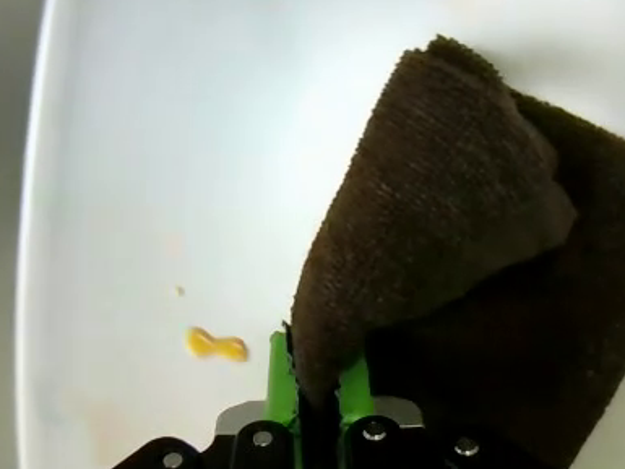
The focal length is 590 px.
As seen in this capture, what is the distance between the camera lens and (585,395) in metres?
0.151

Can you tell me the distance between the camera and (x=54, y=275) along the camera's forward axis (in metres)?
0.210

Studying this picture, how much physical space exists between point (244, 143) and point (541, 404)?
0.380 feet

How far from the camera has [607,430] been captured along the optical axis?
0.519 feet

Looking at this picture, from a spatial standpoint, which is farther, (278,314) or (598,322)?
(278,314)

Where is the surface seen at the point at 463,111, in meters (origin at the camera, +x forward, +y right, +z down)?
(0.120, 0.032, -0.026)

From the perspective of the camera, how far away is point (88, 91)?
191 millimetres

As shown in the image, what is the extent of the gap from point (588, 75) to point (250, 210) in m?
0.106

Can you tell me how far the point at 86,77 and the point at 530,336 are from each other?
0.536ft

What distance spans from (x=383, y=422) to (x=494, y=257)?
0.161 feet

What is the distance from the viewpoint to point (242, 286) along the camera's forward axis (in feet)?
0.611

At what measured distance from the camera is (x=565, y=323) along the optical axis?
0.481 ft

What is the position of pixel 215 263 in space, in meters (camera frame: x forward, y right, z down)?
(0.188, -0.031, 0.010)

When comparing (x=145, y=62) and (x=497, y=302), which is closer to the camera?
(x=497, y=302)

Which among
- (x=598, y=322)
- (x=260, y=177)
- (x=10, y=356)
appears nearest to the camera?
(x=598, y=322)

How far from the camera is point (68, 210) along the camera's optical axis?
0.202m

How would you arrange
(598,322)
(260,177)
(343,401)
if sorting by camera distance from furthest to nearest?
1. (260,177)
2. (598,322)
3. (343,401)

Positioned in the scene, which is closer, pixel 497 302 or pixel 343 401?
pixel 343 401

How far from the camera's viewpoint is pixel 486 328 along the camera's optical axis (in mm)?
149

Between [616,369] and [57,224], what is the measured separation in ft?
0.630

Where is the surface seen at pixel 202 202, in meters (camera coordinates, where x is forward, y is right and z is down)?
(0.185, -0.035, -0.010)

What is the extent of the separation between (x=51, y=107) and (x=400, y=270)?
144 mm

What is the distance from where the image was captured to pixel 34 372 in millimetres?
224
